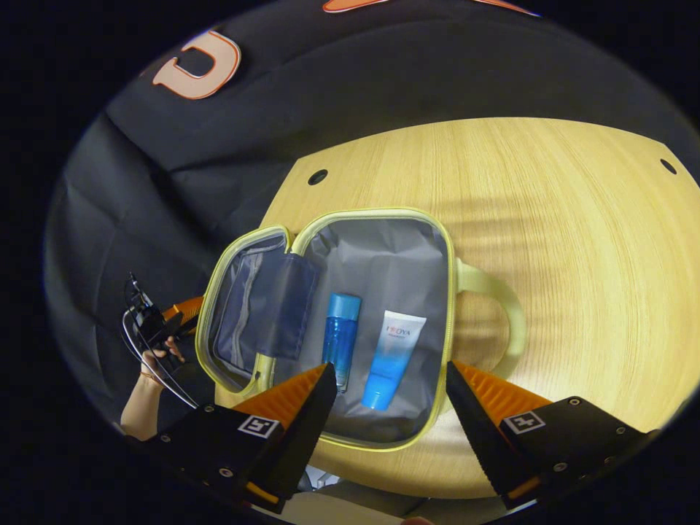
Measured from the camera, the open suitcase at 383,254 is 0.30 meters away.
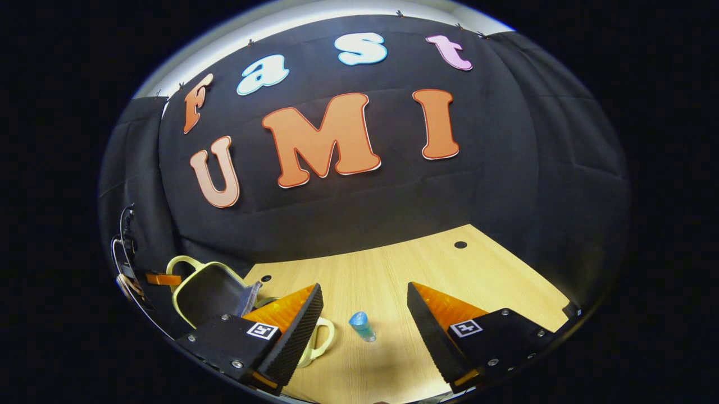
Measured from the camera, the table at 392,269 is 0.61 meters away.
